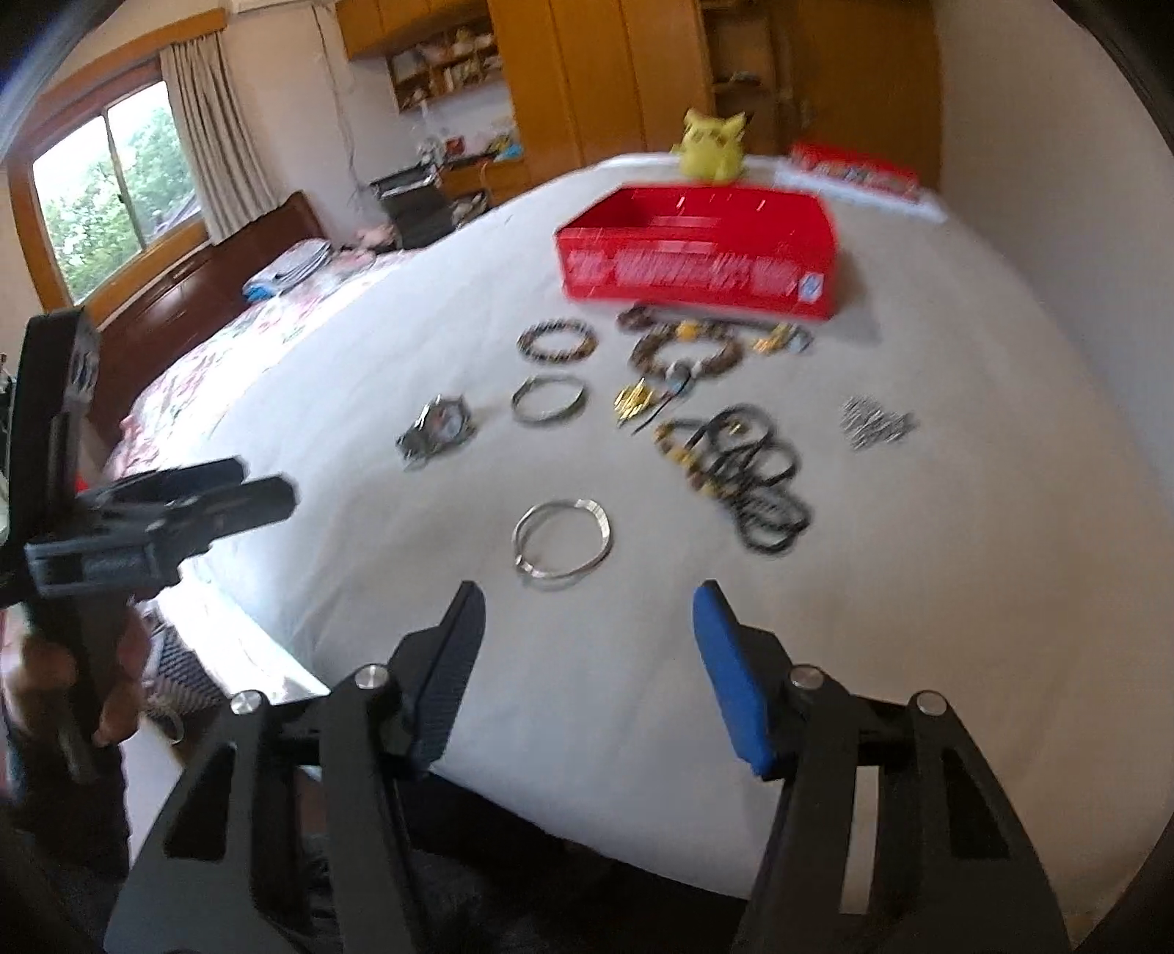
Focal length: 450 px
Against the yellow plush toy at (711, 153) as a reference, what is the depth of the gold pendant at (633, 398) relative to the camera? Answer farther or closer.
Closer.
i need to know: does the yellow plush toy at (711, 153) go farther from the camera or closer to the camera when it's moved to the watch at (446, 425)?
Closer.
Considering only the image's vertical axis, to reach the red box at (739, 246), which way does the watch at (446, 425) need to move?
Up.
